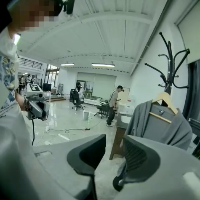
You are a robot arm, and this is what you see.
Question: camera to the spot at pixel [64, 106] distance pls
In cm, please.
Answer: Its depth is about 360.7 cm.

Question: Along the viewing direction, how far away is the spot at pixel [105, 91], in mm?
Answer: It's 4584 mm away.

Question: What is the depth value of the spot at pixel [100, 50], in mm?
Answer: Roughly 2509 mm.

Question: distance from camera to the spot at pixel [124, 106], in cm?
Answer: The spot at pixel [124, 106] sits about 212.2 cm away.

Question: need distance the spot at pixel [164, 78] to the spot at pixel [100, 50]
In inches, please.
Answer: Around 120.9 in.

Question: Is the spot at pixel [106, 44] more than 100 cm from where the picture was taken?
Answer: Yes

